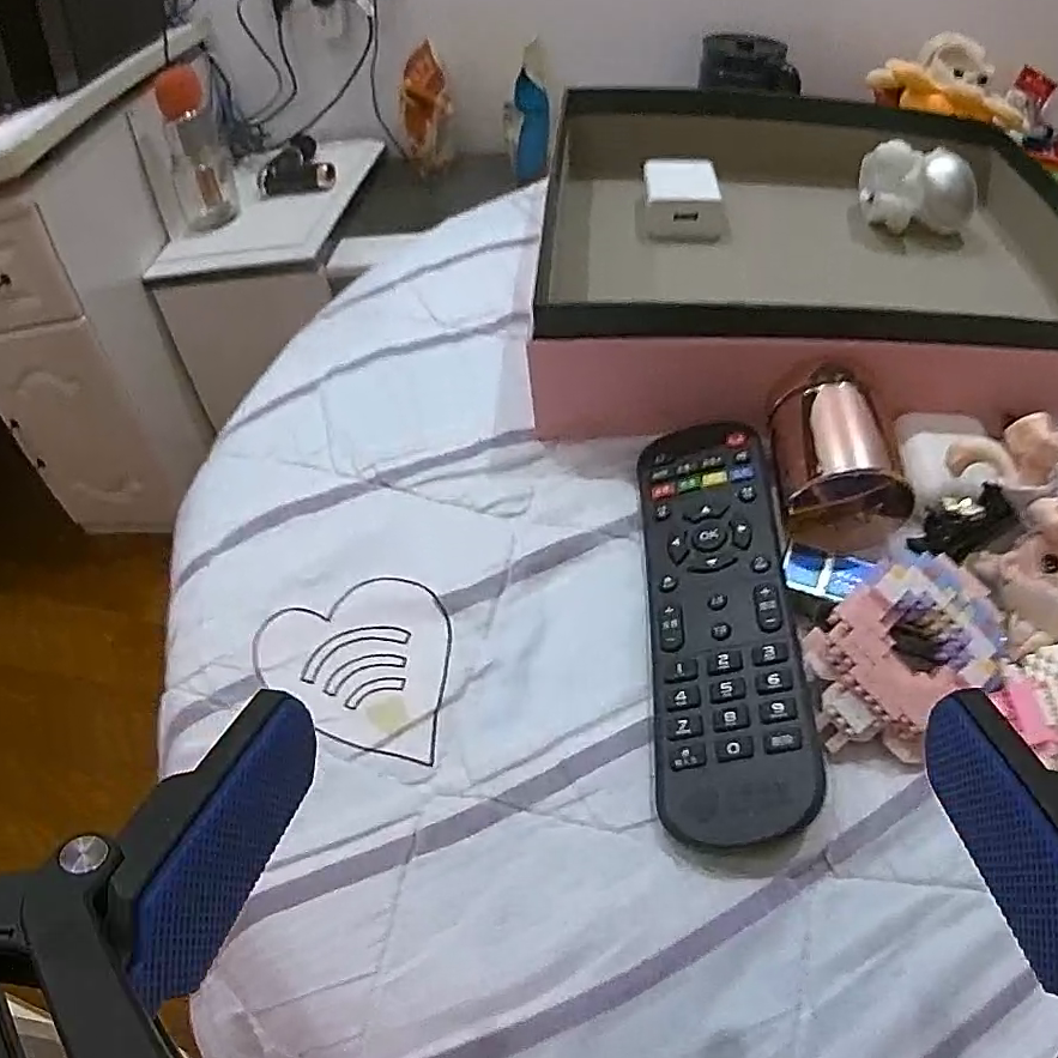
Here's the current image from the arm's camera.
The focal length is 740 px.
If a laser pointer held at the black remote put its dot on the white-and-silver figurine, in which direction across the image was it shining, right or left?
A) right
B) left
-> A)
If the white charger were slid straight toward the copper cup, would it move right or left across the image?
A) right
B) left
-> A)
Camera's view: is rightward or leftward the way to push the white charger so it ends up touching the copper cup?
A) rightward
B) leftward
-> A)
If the white-and-silver figurine is tapped gently on its left side as the camera sees it, so it shifts a bit, are the black remote and the white-and-silver figurine closer together or further apart afterwards?
A) further apart
B) closer together
-> A)
